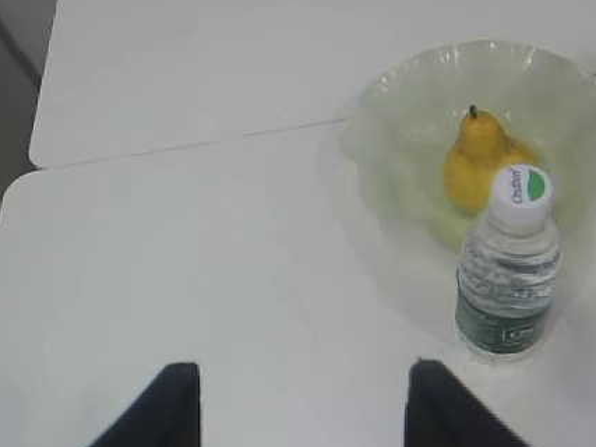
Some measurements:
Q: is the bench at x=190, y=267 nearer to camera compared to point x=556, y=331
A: nope
